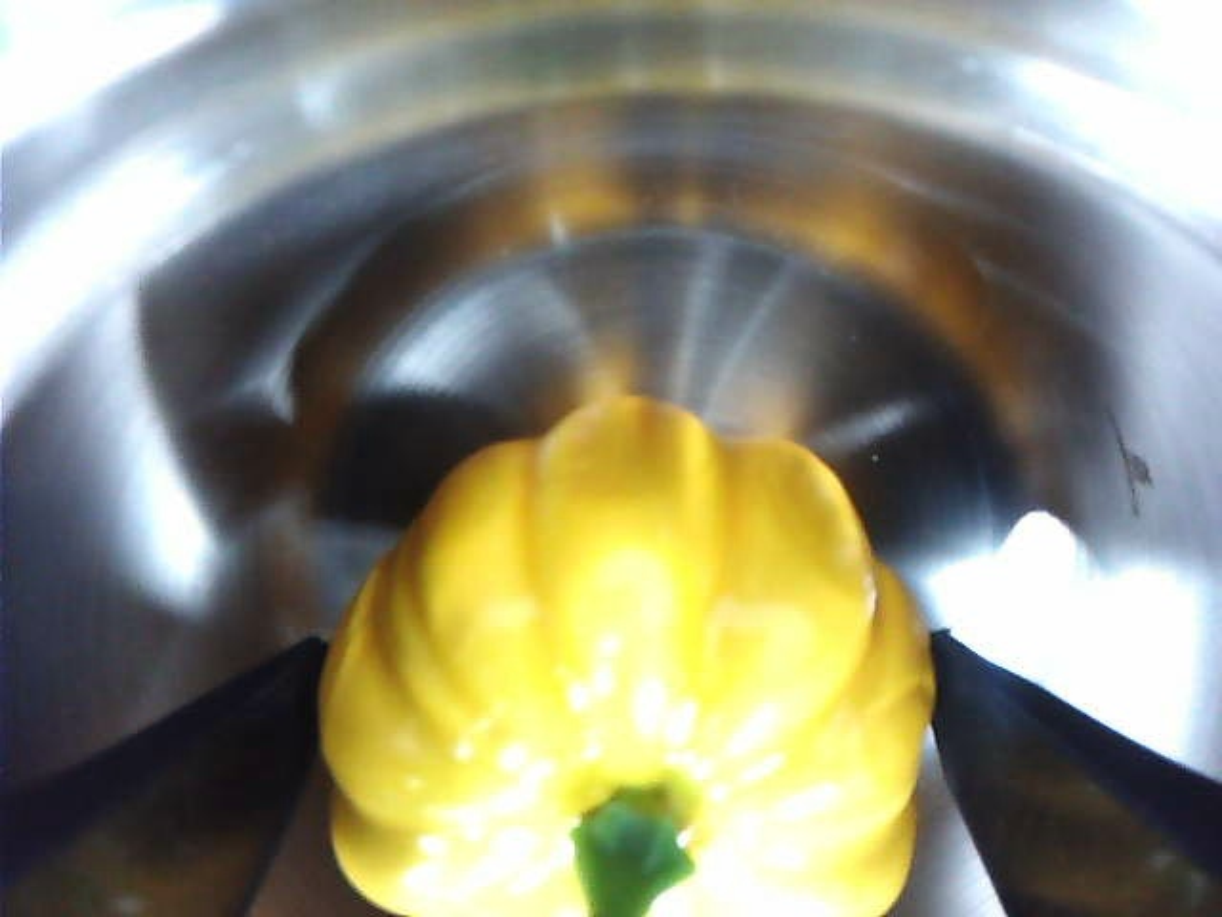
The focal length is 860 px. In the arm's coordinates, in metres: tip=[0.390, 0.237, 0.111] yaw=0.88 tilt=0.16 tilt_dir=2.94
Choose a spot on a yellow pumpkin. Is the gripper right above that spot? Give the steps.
Yellow pumpkin: at (631, 575)
Spot straight below the gripper: (633, 663)
Gap right in the image ≈ 0.001 m
Gap up in the image ≈ 0.025 m
Image right, in the arm's axes = (cos(yaw), sin(yaw)) = (cos(0.88), sin(0.88)) = (0.637, 0.771)
Image up, in the arm's axes = (-sin(yaw), cos(yaw)) = (-0.771, 0.637)
Move = gap right * image right + gap up * image up = 0.001 * (0.637, 0.771) + 0.025 * (-0.771, 0.637) = (-0.019, 0.017) m
New position = tip + move = (0.390, 0.237) + (-0.019, 0.017) = (0.371, 0.254) m
Length of the move = sqrt((-0.019)^2 + 0.017^2) = 0.025 m
Lined up (within 0.02 m)? 0.025 >= 0.02, so no
